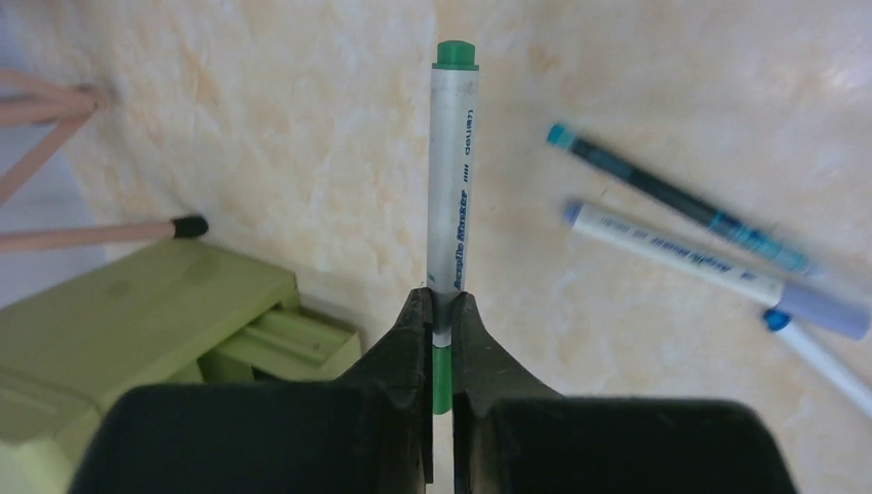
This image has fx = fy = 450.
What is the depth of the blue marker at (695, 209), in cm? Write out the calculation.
Real span ≈ 12.0 cm
Edge pixels: (549, 132), (815, 273)
Apparent span = √((815 - 549)² + (273 - 132)²) = 301 px
Distance = focal length · real span / apparent span = 450 · 12.0 / 301 = 17.9 cm
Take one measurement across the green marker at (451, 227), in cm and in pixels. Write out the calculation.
Real span ≈ 1.1 cm
Edge pixels: (428, 226), (468, 228)
Apparent span = √((468 - 428)² + (228 - 226)²) = 40 px
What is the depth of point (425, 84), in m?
0.224
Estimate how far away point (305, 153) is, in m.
0.285
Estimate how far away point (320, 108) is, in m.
0.264
